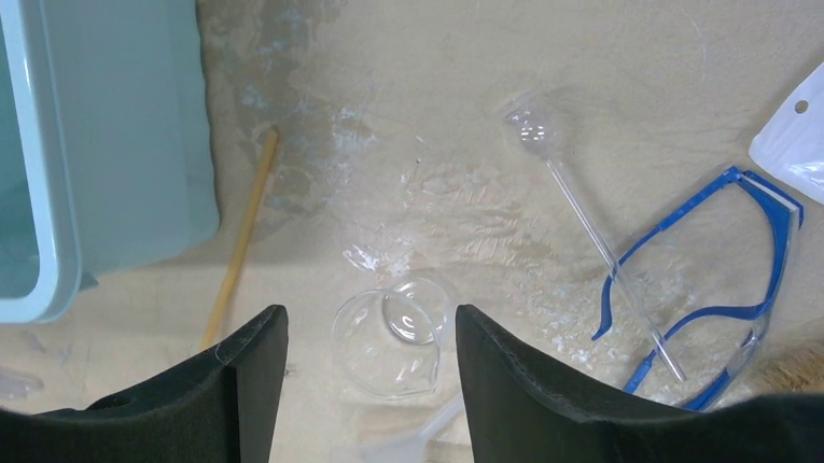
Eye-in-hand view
Q: Turning the image 90 degrees clockwise, in which half would the white pouch land, bottom or top?
A. top
B. bottom
A: B. bottom
Q: To close the horizontal gap between the white pouch and the gripper by moving only the gripper, should it be shifted right or left?
A. left
B. right
A: B. right
